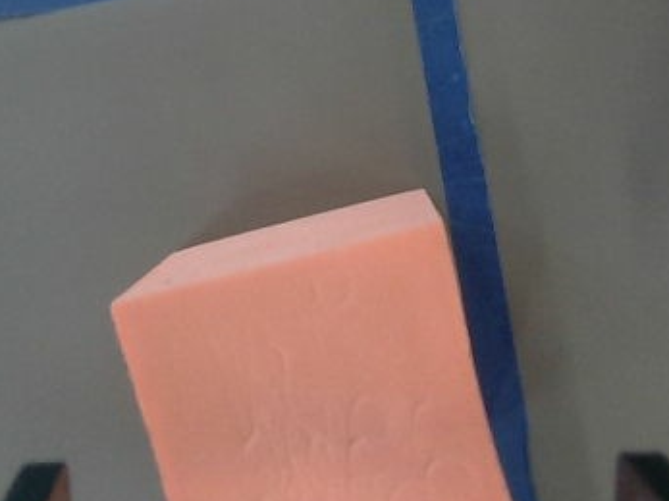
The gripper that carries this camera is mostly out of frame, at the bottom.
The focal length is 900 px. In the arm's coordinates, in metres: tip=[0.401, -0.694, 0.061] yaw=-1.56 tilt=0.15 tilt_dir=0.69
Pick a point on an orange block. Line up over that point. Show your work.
Orange block: pixel (297, 351)
Spot straight below the gripper: (336, 479)
Error right in the picture ≈ -0.006 m
Error up in the picture ≈ 0.025 m
Picture right, in the arm's axes = (cos(yaw), sin(yaw)) = (cos(-1.56), sin(-1.56)) = (0.011, -1.000)
Picture up, in the arm's axes = (-sin(yaw), cos(yaw)) = (1.000, 0.011)
Move = error right × picture right + error up × picture up = -0.006 × (0.011, -1.000) + 0.025 × (1.000, 0.011) = (0.025, 0.006) m
Target = tip + move = (0.401, -0.694) + (0.025, 0.006) = (0.426, -0.688) m
Length of the move = √(0.025² + 0.006²) = 0.026 m
Already lined up (within 0.02 m)? 0.026 ≥ 0.02, so no
